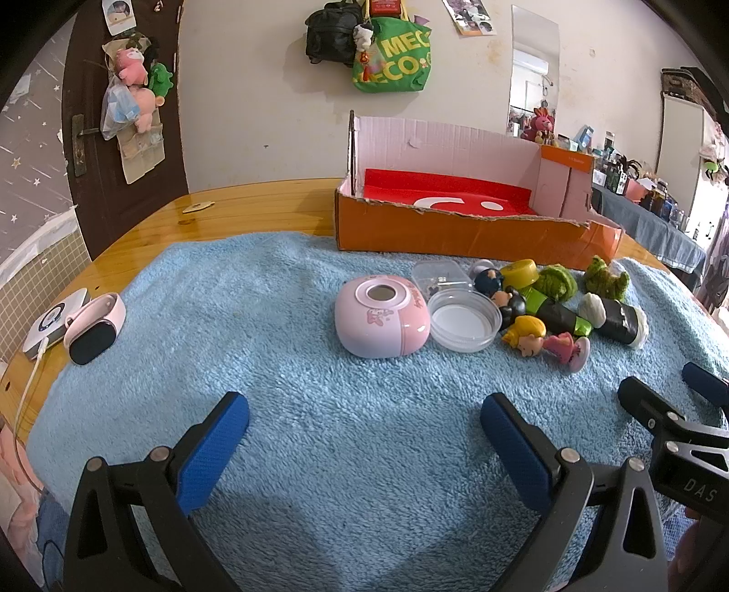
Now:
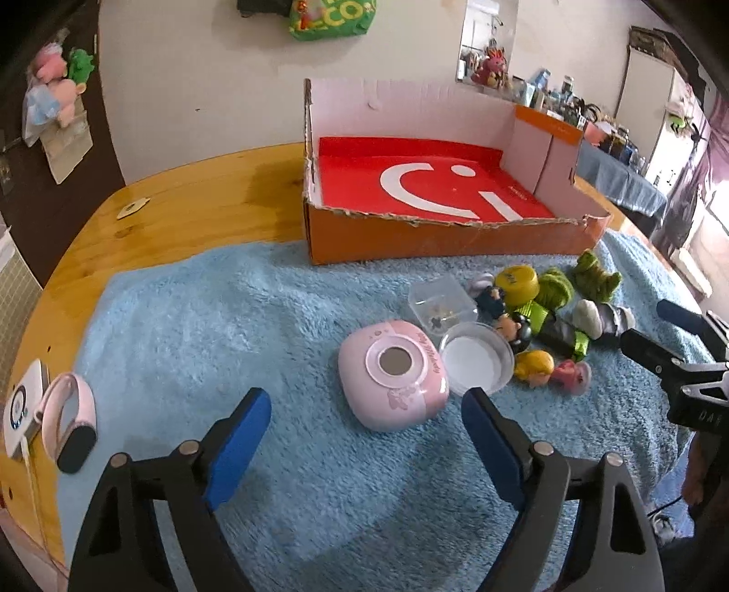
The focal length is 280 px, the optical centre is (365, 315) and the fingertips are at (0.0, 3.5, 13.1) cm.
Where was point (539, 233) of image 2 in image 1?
[542, 235]
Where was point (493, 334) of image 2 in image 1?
[486, 302]
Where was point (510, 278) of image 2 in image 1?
[510, 267]
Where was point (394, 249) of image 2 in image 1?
[408, 242]
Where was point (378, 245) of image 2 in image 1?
[393, 235]
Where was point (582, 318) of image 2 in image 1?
[586, 309]
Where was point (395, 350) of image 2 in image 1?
[384, 287]
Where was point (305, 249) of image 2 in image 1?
[335, 238]
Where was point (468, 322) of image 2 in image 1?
[462, 291]
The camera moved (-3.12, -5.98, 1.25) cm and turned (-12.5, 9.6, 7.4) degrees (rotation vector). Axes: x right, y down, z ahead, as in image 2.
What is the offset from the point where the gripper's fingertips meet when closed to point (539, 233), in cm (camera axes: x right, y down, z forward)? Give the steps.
Match in image 1: (542, 235)
Lens distortion: noticeable, but triangulation still works here
Corrected for the turn = (542, 235) rotated by (12.5, -9.6, -7.4) degrees = (480, 154)
Disparity in y = 154 - 233 = -79 px
Pixels from centre = 154 - 315 = -161 px
Depth = (focal length * move down - pixels from centre * move ahead) / disparity = (280 * (-5.98) - (-161) * 1.25) / (-79) = (-1674.4 - (-201.25)) / (-79) = -1473.15 / (-79) = 18.6 cm
Right of the camera ≈ 13.9 cm
Down from the camera ≈ -6.6 cm
Offset = (right, down, depth) - fingertips = (13.9, -6.6, 18.6) - (0.0, 3.5, 13.1) = (13.9, -10.1, 5.5) cm
If I closed now, would that point be between the fingertips? no
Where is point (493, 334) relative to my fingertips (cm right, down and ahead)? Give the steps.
Match in image 1: (486, 302)
Lens distortion: small
Corrected for the turn = (486, 302) rotated by (12.5, -9.6, -7.4) degrees = (431, 229)
Disparity in y = 229 - 334 = -105 px
Pixels from centre = 229 - 315 = -86 px
Depth = (focal length * move down - pixels from centre * move ahead) / disparity = (280 * (-5.98) - (-86) * 1.25) / (-105) = (-1674.4 - (-107.5)) / (-105) = -1566.9 / (-105) = 14.9 cm
Right of the camera ≈ 7.4 cm
Down from the camera ≈ 1.1 cm
Offset = (right, down, depth) - fingertips = (7.4, 1.1, 14.9) - (0.0, 3.5, 13.1) = (7.4, -2.4, 1.8) cm
If I closed now, would that point be between the fingertips? no
